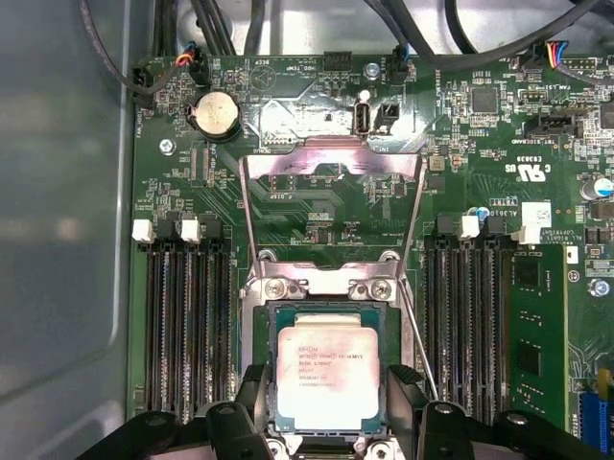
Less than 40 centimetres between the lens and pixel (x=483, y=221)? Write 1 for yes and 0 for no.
1
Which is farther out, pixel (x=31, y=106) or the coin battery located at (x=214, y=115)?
coin battery located at (x=214, y=115)
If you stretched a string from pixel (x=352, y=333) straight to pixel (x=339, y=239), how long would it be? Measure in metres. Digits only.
0.042
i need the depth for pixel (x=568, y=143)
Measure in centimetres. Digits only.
17.2
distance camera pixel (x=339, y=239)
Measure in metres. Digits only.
0.172
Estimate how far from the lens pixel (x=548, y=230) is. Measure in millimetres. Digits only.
170
